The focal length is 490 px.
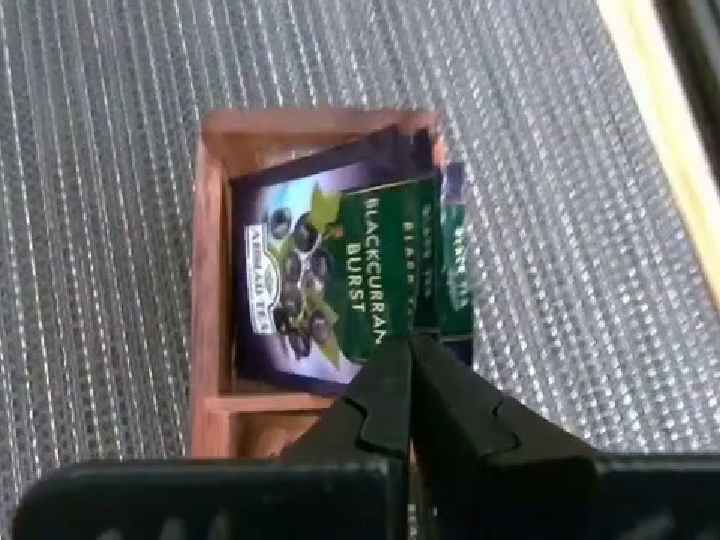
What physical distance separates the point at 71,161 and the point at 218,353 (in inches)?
4.65

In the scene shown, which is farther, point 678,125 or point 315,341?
point 678,125

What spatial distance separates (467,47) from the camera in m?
0.22

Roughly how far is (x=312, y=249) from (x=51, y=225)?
0.12m

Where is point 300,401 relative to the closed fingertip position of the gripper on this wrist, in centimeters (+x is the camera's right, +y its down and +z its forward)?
(-2.8, 1.8, 2.6)

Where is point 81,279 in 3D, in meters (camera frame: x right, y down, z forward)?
(-0.107, 0.004, 0.188)

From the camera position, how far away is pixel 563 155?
0.709ft

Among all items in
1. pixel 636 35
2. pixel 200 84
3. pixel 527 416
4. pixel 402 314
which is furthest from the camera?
pixel 636 35

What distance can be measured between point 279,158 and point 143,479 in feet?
0.41

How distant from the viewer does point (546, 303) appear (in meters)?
0.20

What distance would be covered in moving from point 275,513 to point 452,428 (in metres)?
0.04

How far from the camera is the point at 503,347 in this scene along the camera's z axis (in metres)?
0.20

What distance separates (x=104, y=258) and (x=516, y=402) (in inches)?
6.79

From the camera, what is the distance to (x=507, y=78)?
0.730 ft

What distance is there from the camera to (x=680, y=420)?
7.64 inches

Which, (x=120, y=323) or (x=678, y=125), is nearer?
(x=120, y=323)

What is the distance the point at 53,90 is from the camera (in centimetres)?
20.3

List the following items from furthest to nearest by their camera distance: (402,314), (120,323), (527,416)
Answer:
(120,323) > (402,314) > (527,416)

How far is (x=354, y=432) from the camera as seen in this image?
6.3cm

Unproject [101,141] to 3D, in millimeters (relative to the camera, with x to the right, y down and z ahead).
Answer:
(-107, -53, 200)

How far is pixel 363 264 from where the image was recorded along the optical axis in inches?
5.15

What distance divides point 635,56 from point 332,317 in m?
0.21

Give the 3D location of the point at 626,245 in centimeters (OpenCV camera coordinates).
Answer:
(11.5, -1.1, 20.9)

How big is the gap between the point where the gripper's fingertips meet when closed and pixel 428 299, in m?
0.02

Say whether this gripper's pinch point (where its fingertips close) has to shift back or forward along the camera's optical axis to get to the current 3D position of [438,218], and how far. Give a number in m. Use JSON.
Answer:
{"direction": "forward", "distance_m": 0.018}

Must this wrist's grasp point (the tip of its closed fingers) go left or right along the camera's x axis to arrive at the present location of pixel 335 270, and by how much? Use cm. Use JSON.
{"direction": "left", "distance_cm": 1.8}

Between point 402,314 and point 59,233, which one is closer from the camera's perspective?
point 402,314
